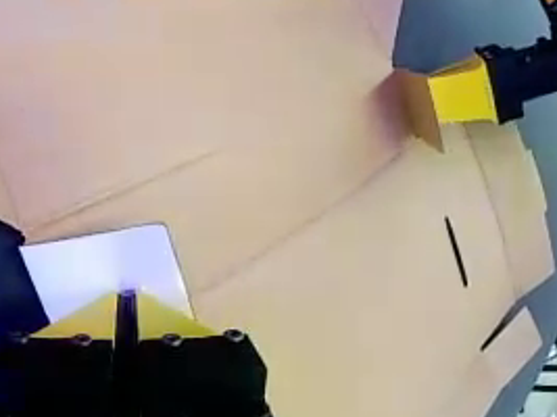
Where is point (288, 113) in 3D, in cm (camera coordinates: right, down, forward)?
(0.5, -3.7, 17.2)

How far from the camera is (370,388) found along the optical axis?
187 mm

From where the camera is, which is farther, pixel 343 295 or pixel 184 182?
pixel 343 295

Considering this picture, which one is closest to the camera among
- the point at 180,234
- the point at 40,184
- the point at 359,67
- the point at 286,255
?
the point at 40,184

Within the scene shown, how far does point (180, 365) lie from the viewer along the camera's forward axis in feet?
0.272

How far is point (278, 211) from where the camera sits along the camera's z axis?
0.164 m

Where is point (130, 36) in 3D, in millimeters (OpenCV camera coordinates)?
(-49, -58, 135)

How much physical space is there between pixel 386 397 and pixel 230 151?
0.138 m

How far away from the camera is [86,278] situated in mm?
111

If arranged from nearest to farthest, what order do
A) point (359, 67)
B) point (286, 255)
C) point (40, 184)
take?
point (40, 184)
point (286, 255)
point (359, 67)

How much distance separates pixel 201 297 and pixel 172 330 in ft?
0.153

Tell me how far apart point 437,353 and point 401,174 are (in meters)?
0.097

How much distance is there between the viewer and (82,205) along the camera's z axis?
0.120 metres

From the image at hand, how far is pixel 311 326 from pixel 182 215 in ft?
0.227

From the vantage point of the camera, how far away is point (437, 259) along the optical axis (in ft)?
0.730

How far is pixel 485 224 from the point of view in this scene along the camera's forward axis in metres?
0.259

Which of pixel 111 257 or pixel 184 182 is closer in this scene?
pixel 111 257

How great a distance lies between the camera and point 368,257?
0.191 meters

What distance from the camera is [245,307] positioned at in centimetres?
15.2

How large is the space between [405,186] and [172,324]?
0.484 feet

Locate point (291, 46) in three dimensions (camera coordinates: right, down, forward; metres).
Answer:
(0.008, -0.067, 0.177)

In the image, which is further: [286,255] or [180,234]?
[286,255]

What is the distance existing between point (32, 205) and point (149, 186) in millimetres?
37
